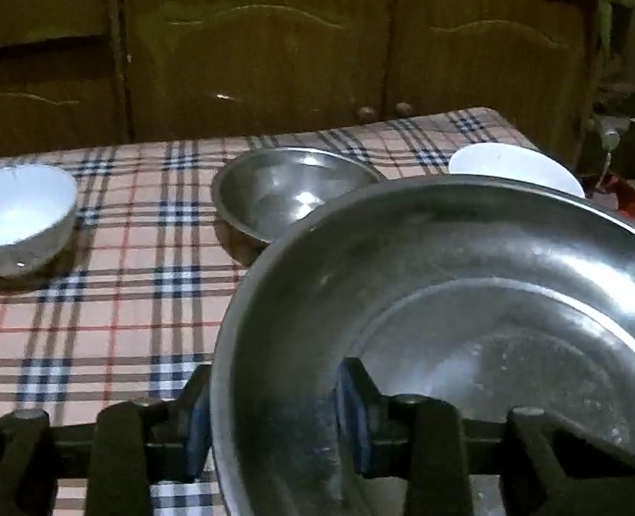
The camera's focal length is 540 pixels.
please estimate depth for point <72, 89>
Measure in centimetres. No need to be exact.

69 centimetres

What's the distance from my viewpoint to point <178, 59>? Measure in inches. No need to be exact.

27 inches

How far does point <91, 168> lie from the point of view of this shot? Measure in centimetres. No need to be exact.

57 centimetres

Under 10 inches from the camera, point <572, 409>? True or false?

true

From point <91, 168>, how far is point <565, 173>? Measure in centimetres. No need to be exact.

53 centimetres

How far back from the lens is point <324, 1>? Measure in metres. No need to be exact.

0.68 metres

